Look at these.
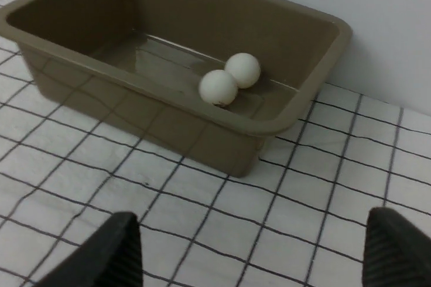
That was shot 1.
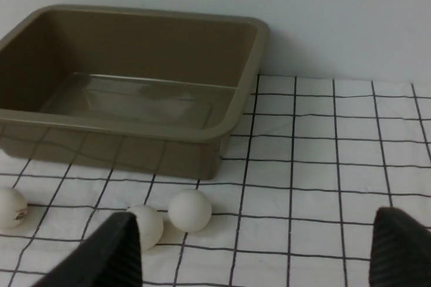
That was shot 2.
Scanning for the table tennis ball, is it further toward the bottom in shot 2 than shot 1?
yes
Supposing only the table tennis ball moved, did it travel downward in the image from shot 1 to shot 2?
yes
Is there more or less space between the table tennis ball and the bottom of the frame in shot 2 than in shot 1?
less
